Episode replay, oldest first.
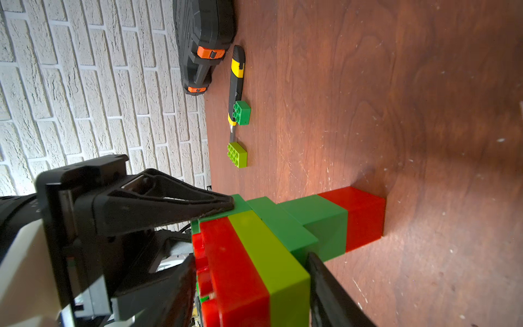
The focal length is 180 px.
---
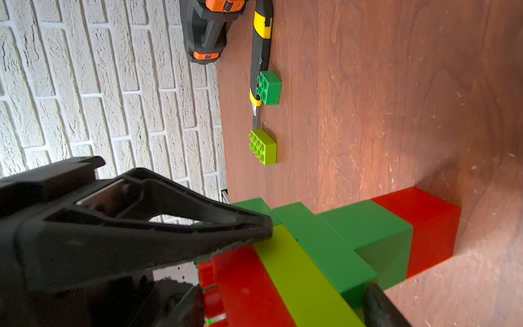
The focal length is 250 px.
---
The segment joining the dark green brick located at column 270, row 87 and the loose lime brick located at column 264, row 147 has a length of 0.083 m.
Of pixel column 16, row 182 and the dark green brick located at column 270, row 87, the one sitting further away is the dark green brick located at column 270, row 87.
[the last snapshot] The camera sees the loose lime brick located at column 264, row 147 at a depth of 0.364 m.
